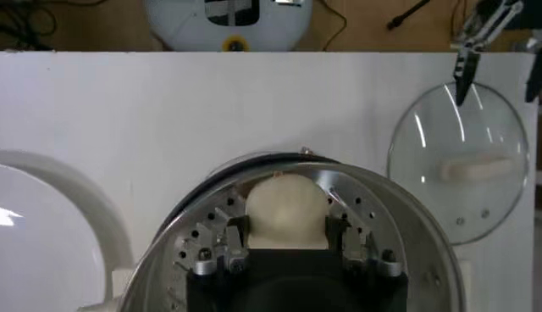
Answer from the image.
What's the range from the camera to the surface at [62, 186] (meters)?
0.379 meters
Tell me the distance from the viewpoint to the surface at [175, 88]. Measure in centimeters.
40.0 centimeters
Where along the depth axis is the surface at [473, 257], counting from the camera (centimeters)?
51.8 centimeters
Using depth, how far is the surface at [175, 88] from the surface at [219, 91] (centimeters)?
6.2 centimeters
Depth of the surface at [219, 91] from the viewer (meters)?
0.412 meters
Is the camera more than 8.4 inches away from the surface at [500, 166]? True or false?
true
